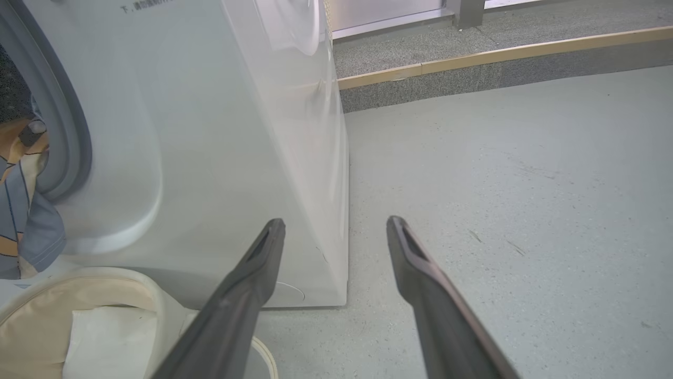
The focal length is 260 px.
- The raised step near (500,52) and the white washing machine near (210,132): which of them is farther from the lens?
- the raised step
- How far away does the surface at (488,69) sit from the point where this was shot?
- 78.2 centimetres
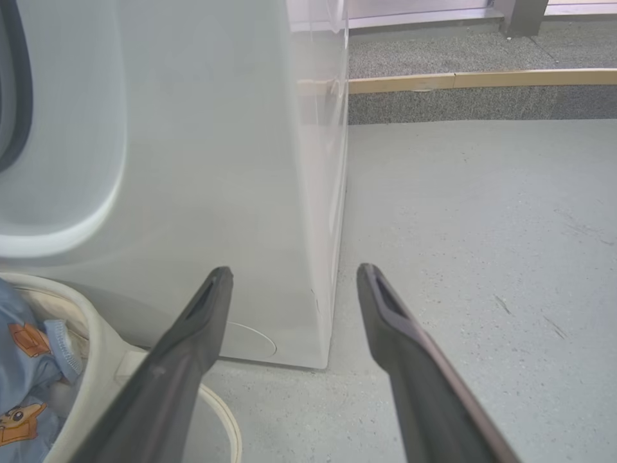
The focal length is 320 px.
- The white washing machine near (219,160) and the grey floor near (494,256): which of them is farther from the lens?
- the grey floor
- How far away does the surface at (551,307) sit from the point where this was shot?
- 46.5 centimetres
